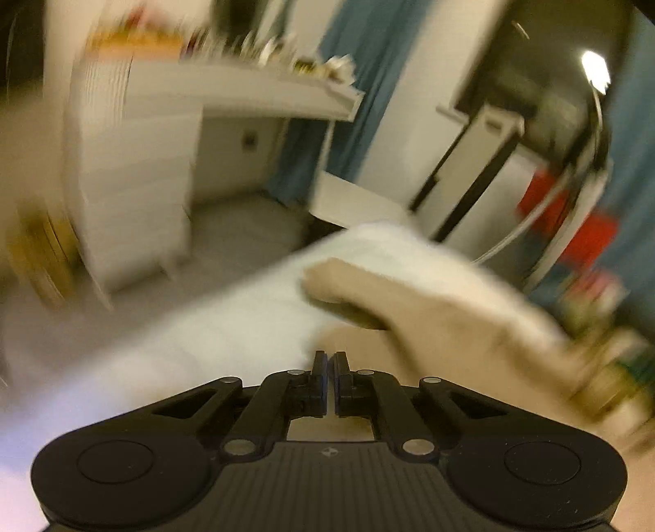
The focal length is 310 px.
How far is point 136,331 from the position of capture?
81.8cm

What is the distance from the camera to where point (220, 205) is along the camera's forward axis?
1499 mm

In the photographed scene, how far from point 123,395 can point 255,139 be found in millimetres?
1560

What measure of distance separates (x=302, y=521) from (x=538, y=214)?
0.97 meters

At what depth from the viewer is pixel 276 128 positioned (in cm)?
149.0

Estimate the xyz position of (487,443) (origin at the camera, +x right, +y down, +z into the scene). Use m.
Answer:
(0.035, 0.034, 0.056)

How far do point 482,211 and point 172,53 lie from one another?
1.35 meters

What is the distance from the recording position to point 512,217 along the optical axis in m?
1.20

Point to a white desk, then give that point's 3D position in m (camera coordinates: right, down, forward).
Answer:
(135,184), at (-0.547, -0.293, 0.706)

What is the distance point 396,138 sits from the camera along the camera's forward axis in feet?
4.61

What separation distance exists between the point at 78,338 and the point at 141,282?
325 millimetres

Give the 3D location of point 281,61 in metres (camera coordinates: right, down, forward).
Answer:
(-0.208, -0.959, 1.030)

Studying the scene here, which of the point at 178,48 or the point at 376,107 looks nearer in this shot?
the point at 178,48

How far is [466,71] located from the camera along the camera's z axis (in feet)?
3.57

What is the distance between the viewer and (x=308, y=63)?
109.0cm

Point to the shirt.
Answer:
[430, 323]

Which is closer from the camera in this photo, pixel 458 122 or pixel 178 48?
pixel 178 48

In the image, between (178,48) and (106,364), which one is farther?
(178,48)

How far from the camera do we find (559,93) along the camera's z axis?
939 millimetres
